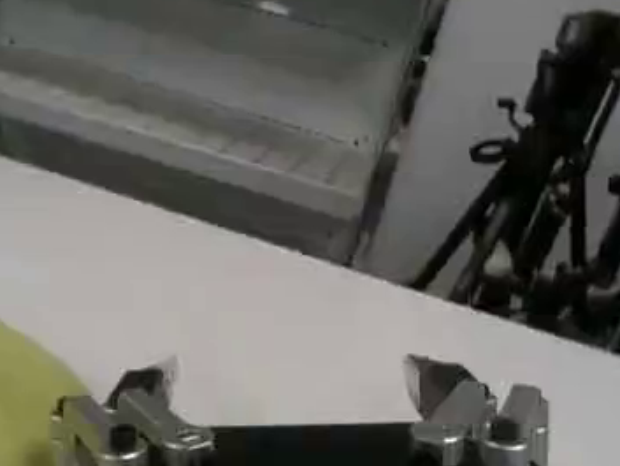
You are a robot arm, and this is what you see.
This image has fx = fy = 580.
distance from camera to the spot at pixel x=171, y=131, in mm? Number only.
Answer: 972
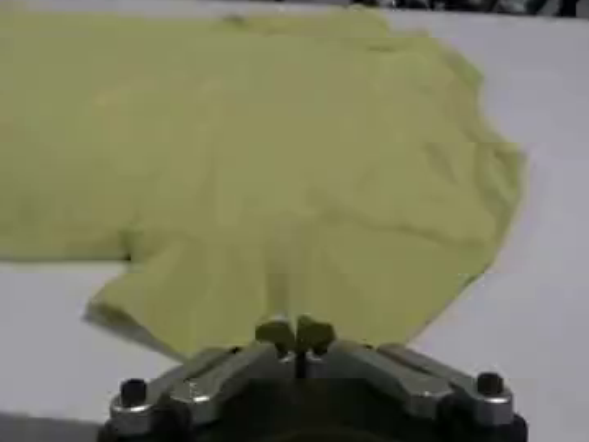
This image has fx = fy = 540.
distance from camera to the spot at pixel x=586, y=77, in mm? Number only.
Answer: 524
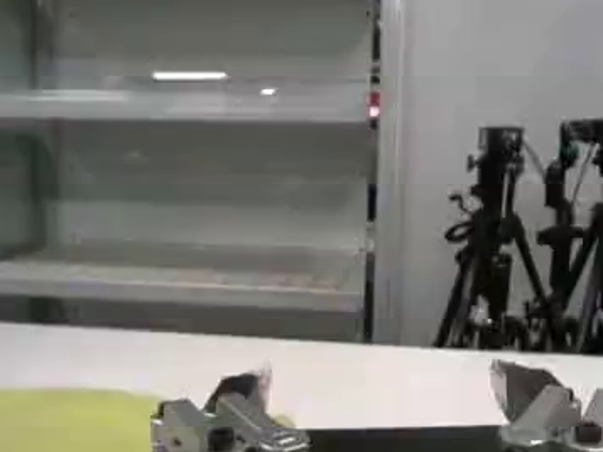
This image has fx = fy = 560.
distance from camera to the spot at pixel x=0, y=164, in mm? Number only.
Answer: 1465
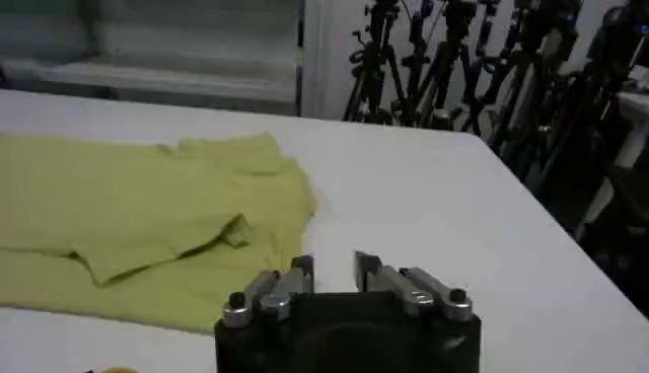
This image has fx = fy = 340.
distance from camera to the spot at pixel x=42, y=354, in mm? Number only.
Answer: 232
